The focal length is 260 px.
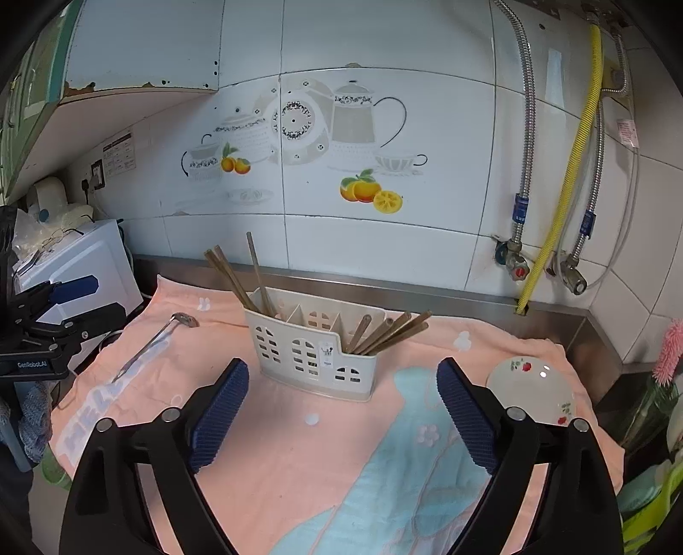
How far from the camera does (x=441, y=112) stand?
0.962ft

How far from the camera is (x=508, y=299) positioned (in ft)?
1.356

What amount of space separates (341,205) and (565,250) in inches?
15.62

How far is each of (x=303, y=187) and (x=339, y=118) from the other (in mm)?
128

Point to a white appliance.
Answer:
(86, 265)

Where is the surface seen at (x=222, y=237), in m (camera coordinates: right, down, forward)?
(-0.242, -0.109, 0.492)

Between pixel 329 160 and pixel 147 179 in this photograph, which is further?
pixel 147 179

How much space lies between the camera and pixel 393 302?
45.4cm

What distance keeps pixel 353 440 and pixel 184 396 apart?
0.287 m

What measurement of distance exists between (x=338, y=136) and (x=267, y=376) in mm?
402

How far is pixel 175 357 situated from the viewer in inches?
16.82

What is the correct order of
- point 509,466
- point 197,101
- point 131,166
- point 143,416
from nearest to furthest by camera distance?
1. point 509,466
2. point 143,416
3. point 197,101
4. point 131,166

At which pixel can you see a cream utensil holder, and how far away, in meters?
(314,348), 0.335 meters

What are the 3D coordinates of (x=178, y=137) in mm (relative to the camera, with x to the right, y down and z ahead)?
(-324, -305, 383)

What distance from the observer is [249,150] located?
0.383m

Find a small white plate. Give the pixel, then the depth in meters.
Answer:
(532, 395), 0.344 meters

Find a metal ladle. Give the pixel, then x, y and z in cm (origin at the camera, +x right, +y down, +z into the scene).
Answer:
(185, 319), at (-33.2, 6.3, 48.8)

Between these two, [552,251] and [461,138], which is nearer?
[461,138]

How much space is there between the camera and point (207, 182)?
0.430 meters

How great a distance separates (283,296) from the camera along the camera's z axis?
15.28 inches

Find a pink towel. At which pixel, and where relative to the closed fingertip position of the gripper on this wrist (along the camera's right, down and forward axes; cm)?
[299,431], offset (-6.1, 16.6, 20.5)

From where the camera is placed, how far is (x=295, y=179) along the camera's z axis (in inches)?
15.68
